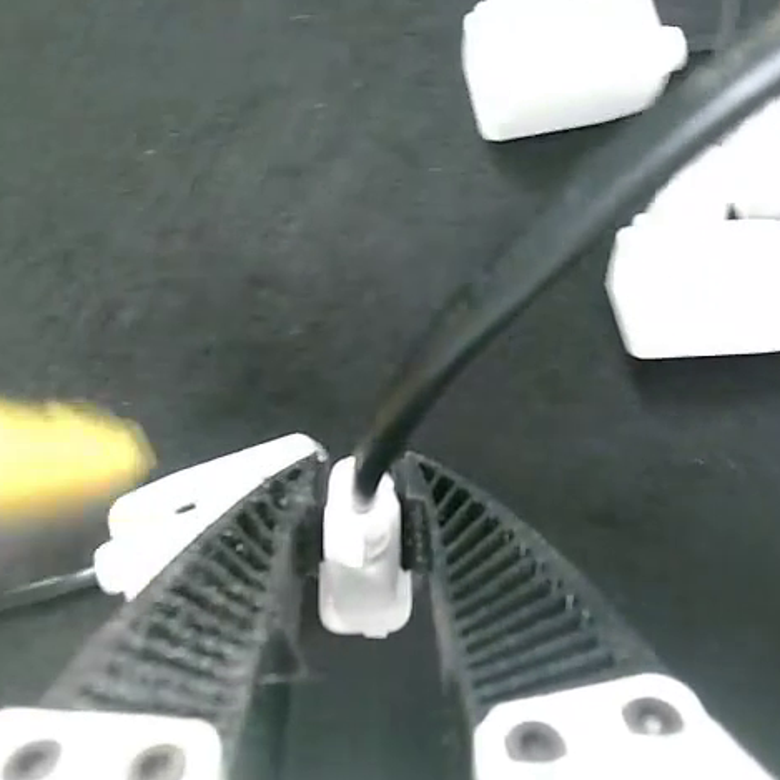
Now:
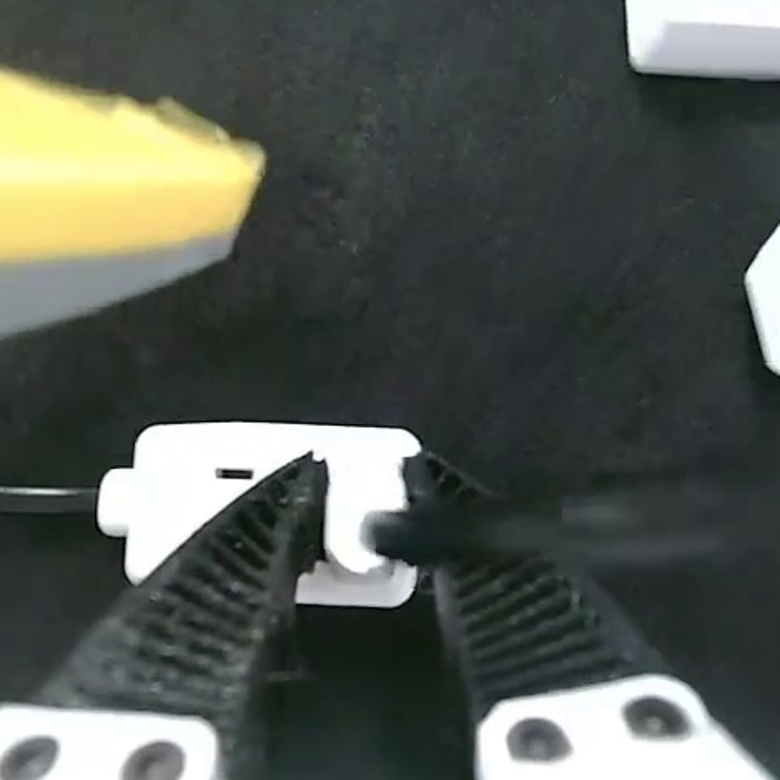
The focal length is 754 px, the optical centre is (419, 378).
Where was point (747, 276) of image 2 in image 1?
[605, 284]
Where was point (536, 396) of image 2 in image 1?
[457, 415]
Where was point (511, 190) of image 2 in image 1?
[411, 259]
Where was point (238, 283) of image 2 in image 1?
[215, 375]
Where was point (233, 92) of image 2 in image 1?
[186, 229]
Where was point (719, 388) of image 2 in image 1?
[599, 380]
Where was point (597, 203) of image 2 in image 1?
[480, 256]
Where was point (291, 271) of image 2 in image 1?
[253, 357]
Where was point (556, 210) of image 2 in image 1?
[448, 267]
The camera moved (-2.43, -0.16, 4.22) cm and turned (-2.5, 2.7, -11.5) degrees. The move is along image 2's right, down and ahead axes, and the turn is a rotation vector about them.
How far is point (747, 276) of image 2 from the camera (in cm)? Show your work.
Same point in image 1: (605, 284)
Lens distortion: small
With the camera's turn undone = (605, 284) rotated by (2.5, -2.7, 11.5) degrees = (587, 287)
Shift in x = 587 - 747 = -160 px
Pixels from centre = 587 - 419 = 168 px
Depth = (focal length * move right - pixels from centre * move ahead) / shift = (754 * (-2.43) - 168 * 4.22) / (-160) = (-1832.22 - 708.96) / (-160) = -2541.18 / (-160) = 15.9 cm
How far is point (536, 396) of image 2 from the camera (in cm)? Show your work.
Same point in image 1: (457, 415)
Lens distortion: small
With the camera's turn undone = (457, 415) rotated by (2.5, -2.7, 11.5) degrees = (417, 386)
Shift in x = 417 - 536 = -119 px
Pixels from centre = 417 - 419 = -2 px
Depth = (focal length * move right - pixels from centre * move ahead) / shift = (754 * (-2.43) - (-2) * 4.22) / (-119) = (-1832.22 - (-8.44)) / (-119) = -1823.78 / (-119) = 15.3 cm
